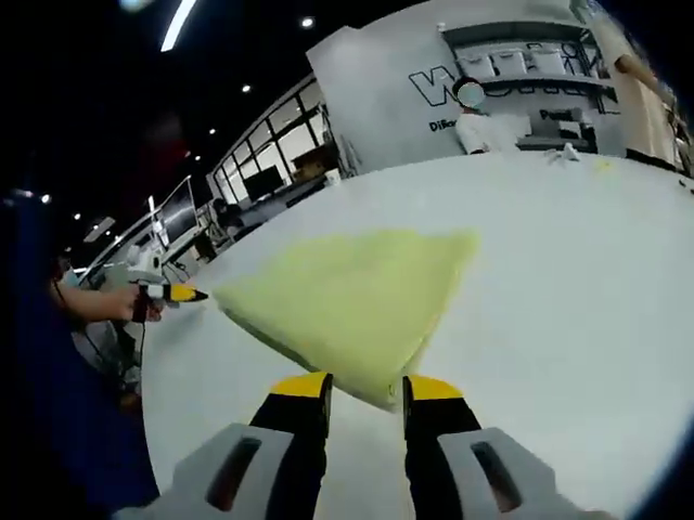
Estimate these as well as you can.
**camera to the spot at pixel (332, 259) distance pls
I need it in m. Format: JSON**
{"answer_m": 0.339}

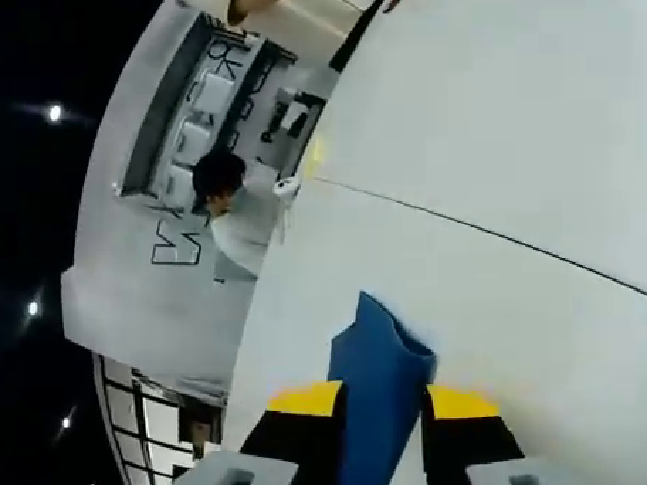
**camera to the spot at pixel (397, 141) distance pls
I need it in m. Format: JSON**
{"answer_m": 0.249}

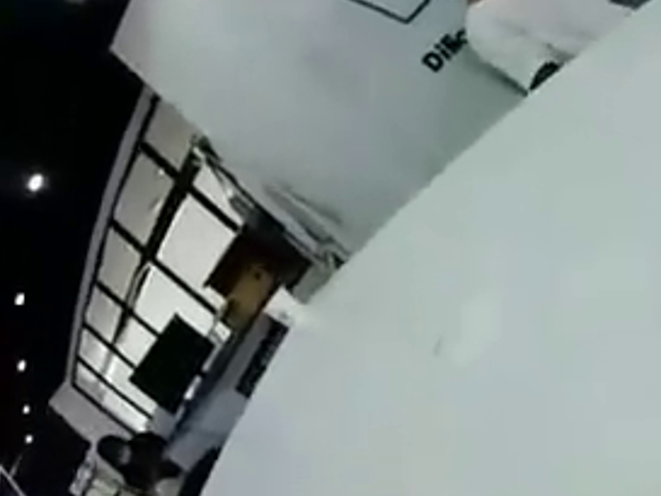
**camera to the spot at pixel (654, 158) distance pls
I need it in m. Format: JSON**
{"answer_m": 0.306}

